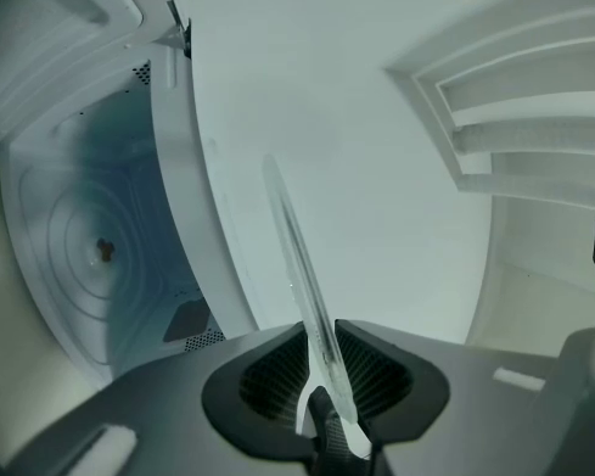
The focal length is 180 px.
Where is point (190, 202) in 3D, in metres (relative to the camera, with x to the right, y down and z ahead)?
(-0.081, -0.026, 0.131)

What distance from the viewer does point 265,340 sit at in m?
0.09

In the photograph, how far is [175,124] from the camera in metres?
0.11

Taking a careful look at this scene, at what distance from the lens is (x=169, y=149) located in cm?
11.8

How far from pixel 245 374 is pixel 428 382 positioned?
0.219 feet

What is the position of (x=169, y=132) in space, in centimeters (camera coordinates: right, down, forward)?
(-9.7, -7.8, 11.5)

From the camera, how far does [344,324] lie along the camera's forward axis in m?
0.10

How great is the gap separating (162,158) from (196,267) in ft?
0.29

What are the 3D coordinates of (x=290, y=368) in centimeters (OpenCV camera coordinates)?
(-0.6, 7.1, 9.0)

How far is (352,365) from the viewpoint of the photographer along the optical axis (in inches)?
3.56

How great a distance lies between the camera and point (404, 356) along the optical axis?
0.199 ft

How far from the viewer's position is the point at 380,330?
88mm

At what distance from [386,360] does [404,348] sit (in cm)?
1.1

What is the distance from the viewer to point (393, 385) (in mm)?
58

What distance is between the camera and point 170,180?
0.12 m
